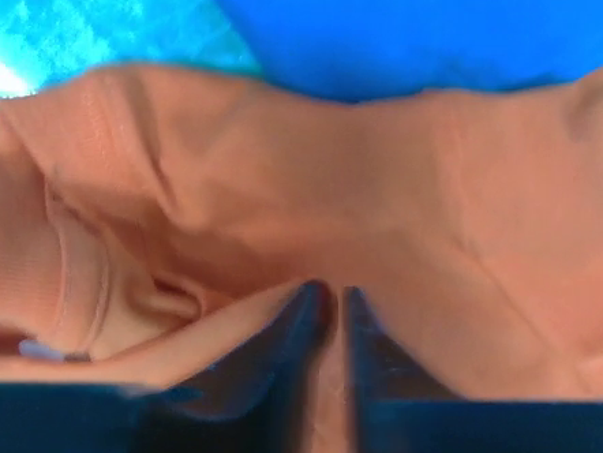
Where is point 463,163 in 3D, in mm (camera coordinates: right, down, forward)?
(46, -18, 150)

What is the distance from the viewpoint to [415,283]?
17.9 centimetres

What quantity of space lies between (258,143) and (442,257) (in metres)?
0.07

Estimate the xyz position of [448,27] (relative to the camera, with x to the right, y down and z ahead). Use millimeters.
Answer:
(36, -49, 129)

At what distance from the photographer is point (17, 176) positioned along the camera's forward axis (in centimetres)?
14.7

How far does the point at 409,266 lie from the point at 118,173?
0.306 ft

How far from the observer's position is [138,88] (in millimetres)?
150

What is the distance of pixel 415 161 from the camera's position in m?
0.15

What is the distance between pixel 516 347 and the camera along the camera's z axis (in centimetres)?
19.4

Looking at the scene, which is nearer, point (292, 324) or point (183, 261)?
point (292, 324)

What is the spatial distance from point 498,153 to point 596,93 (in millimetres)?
40

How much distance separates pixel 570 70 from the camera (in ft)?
0.47

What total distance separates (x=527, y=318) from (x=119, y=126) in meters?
0.15

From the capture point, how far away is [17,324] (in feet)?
0.47

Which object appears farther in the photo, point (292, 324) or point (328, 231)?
point (328, 231)

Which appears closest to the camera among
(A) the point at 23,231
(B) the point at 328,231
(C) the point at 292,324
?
(C) the point at 292,324

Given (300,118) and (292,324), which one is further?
(300,118)

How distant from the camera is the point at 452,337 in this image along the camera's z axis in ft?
0.63

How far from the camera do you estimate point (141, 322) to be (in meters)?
0.15

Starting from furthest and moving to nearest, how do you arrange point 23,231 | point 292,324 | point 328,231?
point 328,231 > point 23,231 > point 292,324

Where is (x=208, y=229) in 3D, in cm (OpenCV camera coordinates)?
(-2.7, 0.1, 16.0)

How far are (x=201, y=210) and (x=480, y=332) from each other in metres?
0.11

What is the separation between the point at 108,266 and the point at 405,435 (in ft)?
0.40
